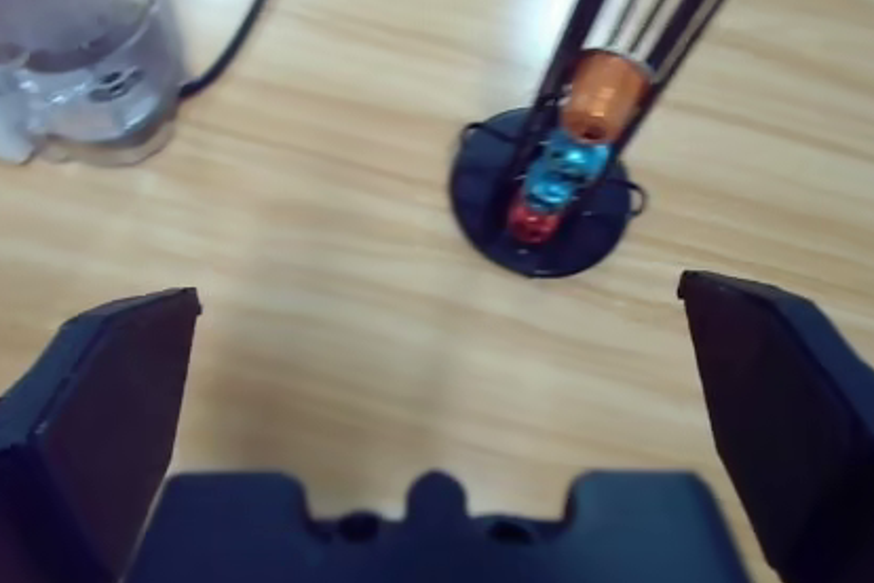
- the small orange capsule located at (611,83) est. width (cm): 2.7
